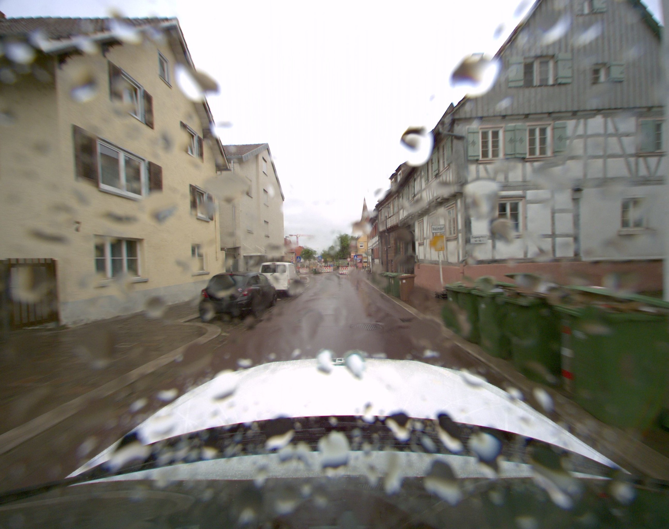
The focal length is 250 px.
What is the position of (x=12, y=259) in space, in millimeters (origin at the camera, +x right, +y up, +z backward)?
(-8386, 82, -6432)

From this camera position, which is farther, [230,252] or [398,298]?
[230,252]

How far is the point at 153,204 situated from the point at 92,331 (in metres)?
4.76

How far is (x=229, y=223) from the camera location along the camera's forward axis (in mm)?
17581

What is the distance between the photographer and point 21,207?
6443mm

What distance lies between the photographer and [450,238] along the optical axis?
418 inches

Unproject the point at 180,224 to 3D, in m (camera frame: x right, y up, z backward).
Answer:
(-7.02, 1.71, -11.10)

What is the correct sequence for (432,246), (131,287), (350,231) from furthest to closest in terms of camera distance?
(350,231)
(432,246)
(131,287)

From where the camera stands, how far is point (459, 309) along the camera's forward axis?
5.05 m

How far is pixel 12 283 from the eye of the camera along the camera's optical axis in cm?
557

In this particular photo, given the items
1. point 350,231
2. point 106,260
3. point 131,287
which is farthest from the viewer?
point 350,231

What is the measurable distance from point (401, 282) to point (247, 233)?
1301 centimetres

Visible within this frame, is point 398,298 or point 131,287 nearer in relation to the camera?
point 131,287

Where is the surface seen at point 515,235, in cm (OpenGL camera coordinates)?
(649, 99, -923)

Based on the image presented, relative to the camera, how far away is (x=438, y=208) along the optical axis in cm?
1193

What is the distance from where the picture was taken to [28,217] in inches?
254

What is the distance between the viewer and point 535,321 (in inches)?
122

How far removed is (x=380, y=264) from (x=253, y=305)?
21.0 meters

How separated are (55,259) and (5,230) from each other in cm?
152

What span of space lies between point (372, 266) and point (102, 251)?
31.8 meters

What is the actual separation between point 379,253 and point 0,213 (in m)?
24.5

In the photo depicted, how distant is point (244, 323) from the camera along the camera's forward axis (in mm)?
7210
